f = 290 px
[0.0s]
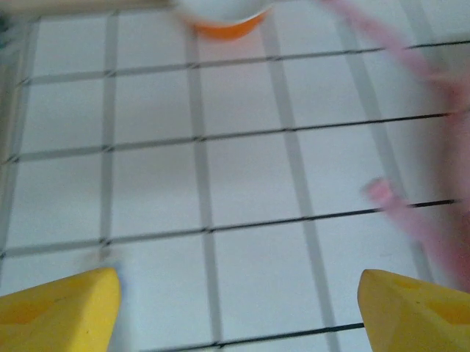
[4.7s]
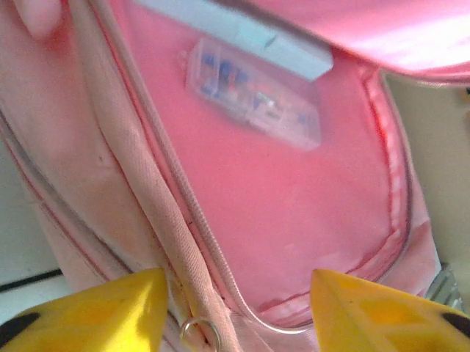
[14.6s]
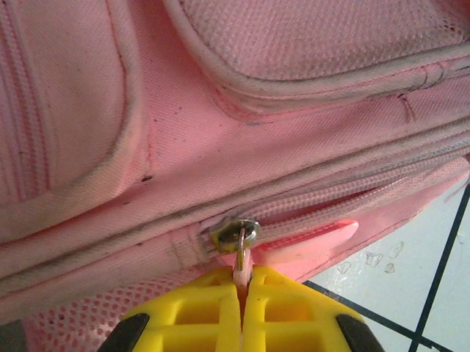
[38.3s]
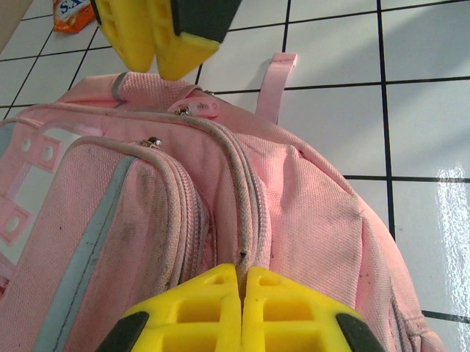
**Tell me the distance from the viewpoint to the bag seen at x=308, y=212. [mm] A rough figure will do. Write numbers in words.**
one hundred twenty-one millimetres

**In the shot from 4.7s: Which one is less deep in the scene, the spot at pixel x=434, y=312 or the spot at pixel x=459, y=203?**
the spot at pixel x=434, y=312

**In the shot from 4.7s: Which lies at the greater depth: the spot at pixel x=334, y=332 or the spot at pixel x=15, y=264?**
the spot at pixel x=15, y=264

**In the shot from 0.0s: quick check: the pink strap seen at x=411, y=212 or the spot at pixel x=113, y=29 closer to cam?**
the pink strap seen at x=411, y=212

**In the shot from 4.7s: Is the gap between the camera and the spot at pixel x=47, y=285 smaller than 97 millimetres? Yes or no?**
no

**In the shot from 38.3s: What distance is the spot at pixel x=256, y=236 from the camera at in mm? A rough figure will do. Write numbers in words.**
one hundred six millimetres

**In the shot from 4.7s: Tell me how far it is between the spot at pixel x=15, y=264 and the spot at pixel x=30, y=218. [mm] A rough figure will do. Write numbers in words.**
twenty-three millimetres

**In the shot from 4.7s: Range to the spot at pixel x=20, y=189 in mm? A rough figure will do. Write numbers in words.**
one hundred forty-nine millimetres

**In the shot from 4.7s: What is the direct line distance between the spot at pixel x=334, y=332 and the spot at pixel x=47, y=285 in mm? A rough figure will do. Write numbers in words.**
one hundred forty-four millimetres

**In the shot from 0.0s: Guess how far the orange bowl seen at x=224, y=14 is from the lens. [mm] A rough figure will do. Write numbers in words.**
three hundred forty-eight millimetres

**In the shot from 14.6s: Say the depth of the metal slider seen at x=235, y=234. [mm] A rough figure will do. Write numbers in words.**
eighty-three millimetres

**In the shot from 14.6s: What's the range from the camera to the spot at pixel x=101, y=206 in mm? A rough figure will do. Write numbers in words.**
eighty-one millimetres

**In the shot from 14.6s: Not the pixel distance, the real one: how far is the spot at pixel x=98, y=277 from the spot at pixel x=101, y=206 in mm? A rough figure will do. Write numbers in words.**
twenty-one millimetres

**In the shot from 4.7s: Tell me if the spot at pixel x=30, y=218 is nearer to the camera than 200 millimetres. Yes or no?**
yes

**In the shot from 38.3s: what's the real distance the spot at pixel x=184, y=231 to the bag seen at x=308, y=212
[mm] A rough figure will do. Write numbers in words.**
fifty-one millimetres

